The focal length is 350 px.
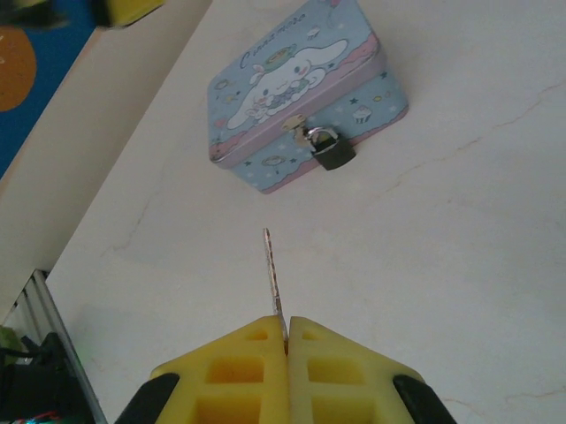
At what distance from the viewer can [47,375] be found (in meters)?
0.432

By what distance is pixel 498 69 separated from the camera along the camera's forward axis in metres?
0.270

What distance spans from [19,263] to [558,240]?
81.1 centimetres

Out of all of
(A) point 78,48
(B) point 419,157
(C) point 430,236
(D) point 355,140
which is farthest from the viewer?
(A) point 78,48

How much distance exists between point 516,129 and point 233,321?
0.916 ft

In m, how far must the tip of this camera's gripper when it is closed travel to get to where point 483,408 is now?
0.169

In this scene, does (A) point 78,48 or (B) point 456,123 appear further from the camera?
(A) point 78,48

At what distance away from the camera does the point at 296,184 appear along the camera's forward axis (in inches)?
13.87

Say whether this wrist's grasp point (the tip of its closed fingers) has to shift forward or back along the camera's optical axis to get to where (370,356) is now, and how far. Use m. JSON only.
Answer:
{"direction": "back", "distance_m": 0.023}

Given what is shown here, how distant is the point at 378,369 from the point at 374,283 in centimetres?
20.4

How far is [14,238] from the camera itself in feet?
2.104

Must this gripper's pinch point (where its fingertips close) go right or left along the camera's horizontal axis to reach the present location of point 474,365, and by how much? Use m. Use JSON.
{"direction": "right", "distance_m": 0.113}

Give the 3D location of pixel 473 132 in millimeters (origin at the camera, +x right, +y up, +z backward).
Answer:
(146, 60, -262)

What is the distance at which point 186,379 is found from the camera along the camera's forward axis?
6.2 cm

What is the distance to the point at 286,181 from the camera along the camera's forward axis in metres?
0.356

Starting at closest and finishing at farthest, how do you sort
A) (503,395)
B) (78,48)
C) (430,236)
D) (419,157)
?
(503,395)
(430,236)
(419,157)
(78,48)

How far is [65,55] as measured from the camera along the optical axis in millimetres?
619

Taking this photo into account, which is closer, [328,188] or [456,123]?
[456,123]

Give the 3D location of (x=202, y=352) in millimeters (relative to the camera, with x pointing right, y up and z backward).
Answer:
(-16, -29, -72)

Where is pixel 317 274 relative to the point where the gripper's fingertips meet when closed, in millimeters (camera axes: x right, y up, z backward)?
(30, -19, -200)

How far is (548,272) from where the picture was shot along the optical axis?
0.201 meters

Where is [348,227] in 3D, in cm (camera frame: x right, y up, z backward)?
(5.6, -1.3, -29.5)

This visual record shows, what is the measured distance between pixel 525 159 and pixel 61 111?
71.6 cm

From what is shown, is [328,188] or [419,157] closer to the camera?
[419,157]

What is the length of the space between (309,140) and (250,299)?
0.156m

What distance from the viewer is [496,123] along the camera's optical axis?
25.4 centimetres

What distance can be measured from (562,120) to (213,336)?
329 mm
